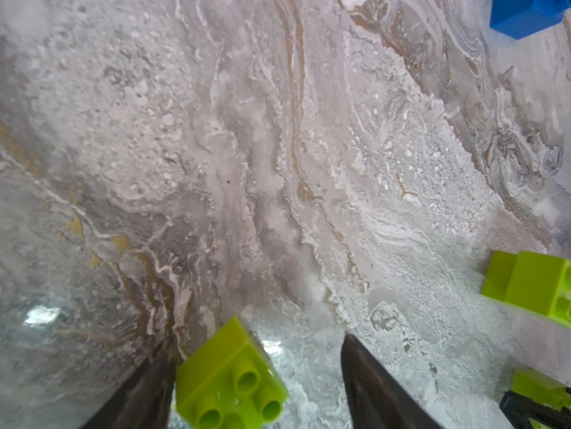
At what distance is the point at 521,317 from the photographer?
217 millimetres

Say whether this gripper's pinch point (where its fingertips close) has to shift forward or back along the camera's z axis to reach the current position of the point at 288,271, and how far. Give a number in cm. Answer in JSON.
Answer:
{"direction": "forward", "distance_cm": 1.9}

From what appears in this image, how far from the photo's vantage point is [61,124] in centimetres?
7.0

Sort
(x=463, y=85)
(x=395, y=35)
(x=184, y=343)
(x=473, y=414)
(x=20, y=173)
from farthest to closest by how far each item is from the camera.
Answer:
(x=473, y=414), (x=463, y=85), (x=395, y=35), (x=184, y=343), (x=20, y=173)

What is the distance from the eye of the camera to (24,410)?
74mm

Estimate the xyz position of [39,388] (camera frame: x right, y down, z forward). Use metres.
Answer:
(-0.085, 0.056, 0.075)

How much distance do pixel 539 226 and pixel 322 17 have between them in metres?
0.230

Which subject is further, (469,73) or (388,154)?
(469,73)

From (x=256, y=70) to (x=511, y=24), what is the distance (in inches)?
6.50

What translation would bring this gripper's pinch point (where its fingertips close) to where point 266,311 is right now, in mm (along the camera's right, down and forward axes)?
(1, -7, 16)

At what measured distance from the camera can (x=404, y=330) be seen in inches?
6.12

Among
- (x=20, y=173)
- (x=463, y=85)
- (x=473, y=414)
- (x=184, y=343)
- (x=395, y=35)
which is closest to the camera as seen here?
(x=20, y=173)

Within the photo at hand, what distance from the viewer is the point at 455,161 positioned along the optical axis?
0.522ft

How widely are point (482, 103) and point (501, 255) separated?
0.096 m

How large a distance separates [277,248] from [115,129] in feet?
0.252

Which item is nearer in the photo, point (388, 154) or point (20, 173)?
point (20, 173)

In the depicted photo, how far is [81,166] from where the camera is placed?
0.074 m

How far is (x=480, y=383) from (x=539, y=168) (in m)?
0.158

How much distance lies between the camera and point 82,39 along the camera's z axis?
0.070 m

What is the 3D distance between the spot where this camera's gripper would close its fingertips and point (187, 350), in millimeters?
31

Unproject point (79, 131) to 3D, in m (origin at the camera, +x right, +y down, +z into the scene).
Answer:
(-0.069, -0.026, 0.072)

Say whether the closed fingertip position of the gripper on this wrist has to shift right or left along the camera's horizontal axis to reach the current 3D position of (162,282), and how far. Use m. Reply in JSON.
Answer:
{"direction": "left", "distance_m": 0.038}

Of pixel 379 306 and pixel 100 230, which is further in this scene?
pixel 379 306

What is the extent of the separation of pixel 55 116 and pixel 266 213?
0.080 m

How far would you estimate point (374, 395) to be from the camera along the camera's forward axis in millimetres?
74

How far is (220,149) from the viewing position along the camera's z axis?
94mm

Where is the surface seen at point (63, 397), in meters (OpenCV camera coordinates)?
(-0.079, 0.061, 0.078)
